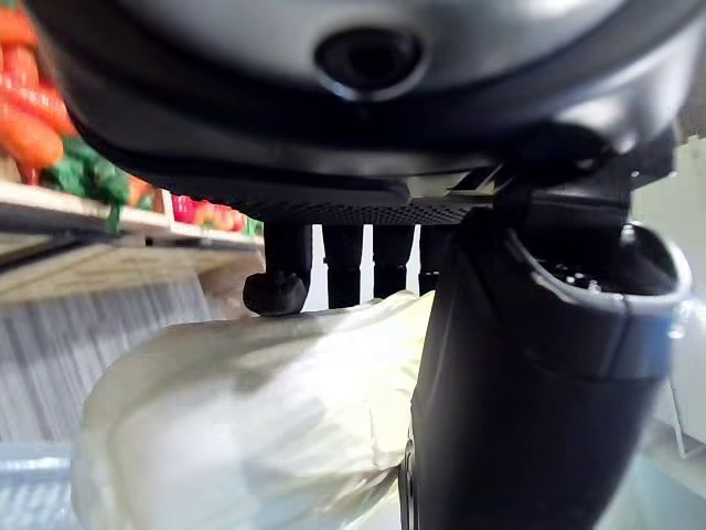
Q1. Work out how far point (306, 295) is from the camera's viewpoint. No need to be exact.
A1. ~115 mm.

Q2. Compute the depth of point (446, 221) in camera coordinates. No need to be exact.
A2. ~92 mm.

Q3. Give the range difference of point (174, 477) relative to point (528, 440). No need to be exact.
A3. ~40 mm.

